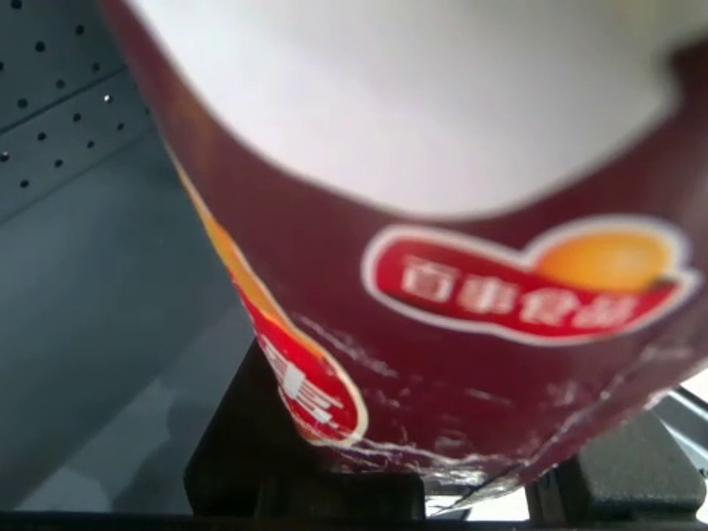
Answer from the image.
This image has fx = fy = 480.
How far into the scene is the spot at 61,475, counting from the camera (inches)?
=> 9.4 in
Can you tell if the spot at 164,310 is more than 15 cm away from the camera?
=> Yes
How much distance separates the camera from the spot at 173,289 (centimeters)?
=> 29.9 cm
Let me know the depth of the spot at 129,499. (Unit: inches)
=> 9.3 in
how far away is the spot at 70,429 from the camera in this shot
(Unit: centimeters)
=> 25.1 cm
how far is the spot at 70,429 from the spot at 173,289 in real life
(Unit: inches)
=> 3.6 in
